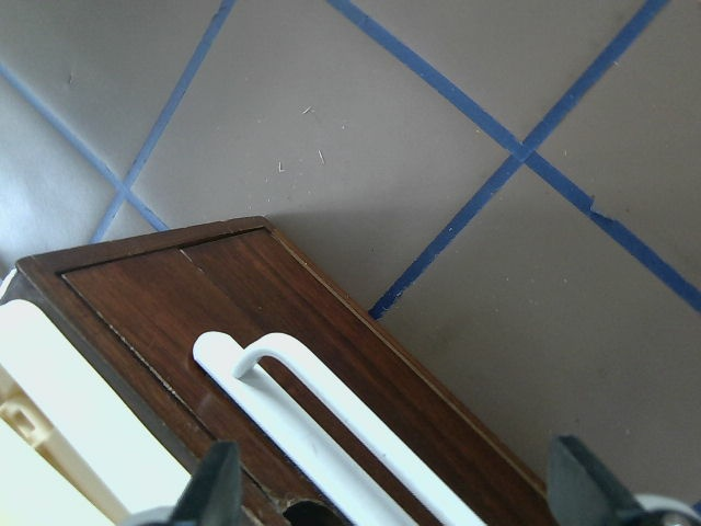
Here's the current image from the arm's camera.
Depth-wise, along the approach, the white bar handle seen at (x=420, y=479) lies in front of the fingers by 2.0 inches.
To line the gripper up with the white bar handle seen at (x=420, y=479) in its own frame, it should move 0.6 inches right and 1.5 inches down.
